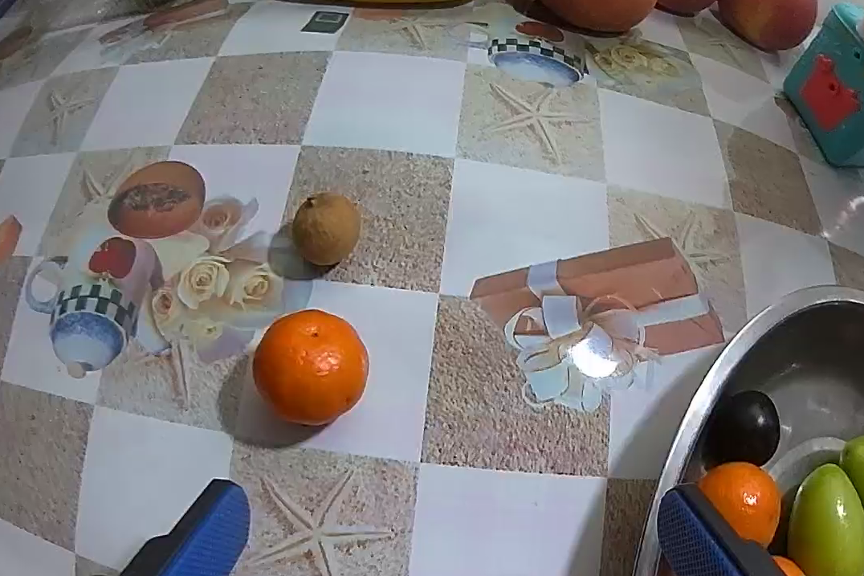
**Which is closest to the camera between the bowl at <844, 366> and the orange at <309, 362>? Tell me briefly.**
Pretty sure it's the orange.

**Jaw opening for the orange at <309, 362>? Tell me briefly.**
Around 3.5 cm, I'd say.

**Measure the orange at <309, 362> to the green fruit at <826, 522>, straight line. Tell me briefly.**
About 19.3 cm apart.

